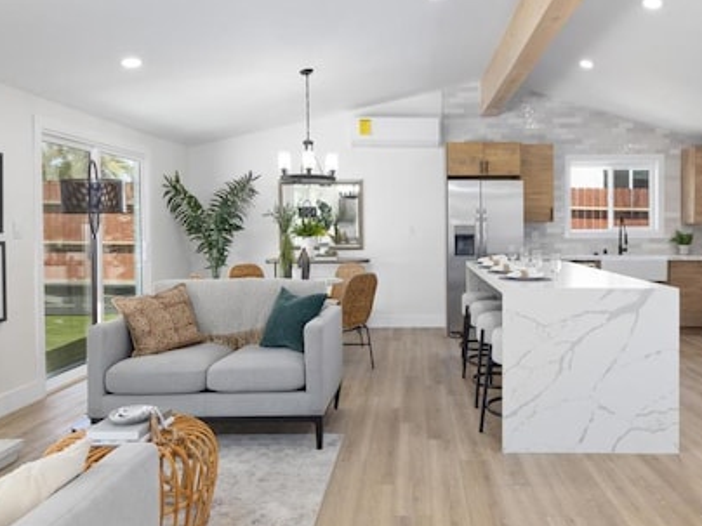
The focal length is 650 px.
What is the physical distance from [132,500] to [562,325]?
2759mm

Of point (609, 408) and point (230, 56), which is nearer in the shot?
point (609, 408)

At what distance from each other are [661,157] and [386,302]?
366cm

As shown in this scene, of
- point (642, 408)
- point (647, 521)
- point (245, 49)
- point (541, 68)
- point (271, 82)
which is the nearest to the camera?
point (647, 521)

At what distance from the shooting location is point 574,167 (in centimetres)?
812

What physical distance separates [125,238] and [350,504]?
4183mm

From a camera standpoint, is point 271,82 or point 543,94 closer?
point 271,82

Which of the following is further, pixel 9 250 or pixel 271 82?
pixel 271 82

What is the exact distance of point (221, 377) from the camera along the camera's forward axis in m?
3.61

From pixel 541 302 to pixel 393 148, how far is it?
4.40m

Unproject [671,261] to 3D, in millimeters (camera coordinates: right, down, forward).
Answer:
(3547, -39, 7689)

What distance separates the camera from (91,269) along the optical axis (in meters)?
5.49

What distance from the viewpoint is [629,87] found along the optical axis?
22.4 ft

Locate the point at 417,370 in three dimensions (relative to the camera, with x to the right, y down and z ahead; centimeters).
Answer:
(55, 91, 568)

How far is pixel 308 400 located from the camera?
365 centimetres

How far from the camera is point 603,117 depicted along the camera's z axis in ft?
26.3

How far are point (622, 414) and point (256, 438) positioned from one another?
204 centimetres

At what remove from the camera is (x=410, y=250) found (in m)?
7.89

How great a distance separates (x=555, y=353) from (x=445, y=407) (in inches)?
42.8

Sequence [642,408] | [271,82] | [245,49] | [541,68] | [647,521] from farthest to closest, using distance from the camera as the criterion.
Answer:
1. [541,68]
2. [271,82]
3. [245,49]
4. [642,408]
5. [647,521]

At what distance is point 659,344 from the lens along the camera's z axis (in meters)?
3.74

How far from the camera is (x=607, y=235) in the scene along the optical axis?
814cm

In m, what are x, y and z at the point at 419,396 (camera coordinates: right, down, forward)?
(0.48, 0.96, 4.84)
